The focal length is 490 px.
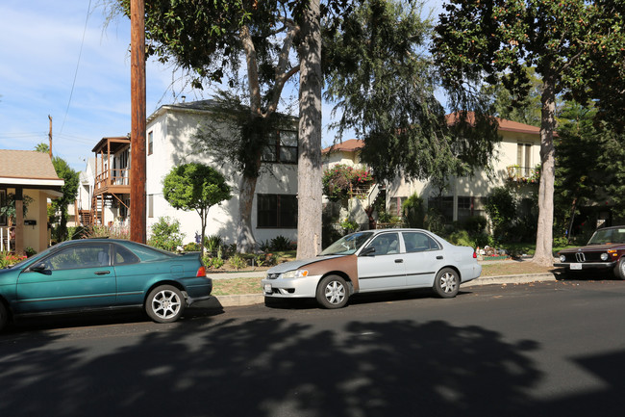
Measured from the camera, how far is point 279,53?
20.4 meters

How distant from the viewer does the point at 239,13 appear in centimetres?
1378

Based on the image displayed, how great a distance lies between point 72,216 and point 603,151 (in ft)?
165

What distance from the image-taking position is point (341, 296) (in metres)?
9.39

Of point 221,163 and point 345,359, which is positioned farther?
point 221,163

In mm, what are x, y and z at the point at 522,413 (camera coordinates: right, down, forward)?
(1769, 1725, 4090)

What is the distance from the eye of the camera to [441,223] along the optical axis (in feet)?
80.9

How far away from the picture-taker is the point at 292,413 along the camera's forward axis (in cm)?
411

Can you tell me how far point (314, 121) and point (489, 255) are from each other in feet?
33.0

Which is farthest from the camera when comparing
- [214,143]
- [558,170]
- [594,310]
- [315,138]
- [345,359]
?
[558,170]

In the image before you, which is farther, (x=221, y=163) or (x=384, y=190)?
(x=384, y=190)

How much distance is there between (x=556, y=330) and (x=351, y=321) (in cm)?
308

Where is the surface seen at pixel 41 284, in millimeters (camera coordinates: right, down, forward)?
(-4200, 1179, 7535)

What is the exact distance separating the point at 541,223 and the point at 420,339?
12.1m

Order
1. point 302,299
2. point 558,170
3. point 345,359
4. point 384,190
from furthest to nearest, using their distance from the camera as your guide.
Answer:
1. point 384,190
2. point 558,170
3. point 302,299
4. point 345,359

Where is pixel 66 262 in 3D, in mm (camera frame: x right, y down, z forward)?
(-3964, 869, 7836)

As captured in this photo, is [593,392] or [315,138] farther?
[315,138]

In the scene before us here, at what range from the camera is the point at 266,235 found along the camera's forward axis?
2383cm

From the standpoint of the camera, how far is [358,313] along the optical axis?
8828 millimetres

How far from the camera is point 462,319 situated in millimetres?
8055

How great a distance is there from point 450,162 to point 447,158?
230 mm

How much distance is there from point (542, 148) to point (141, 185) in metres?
13.6

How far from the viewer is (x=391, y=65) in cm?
1869
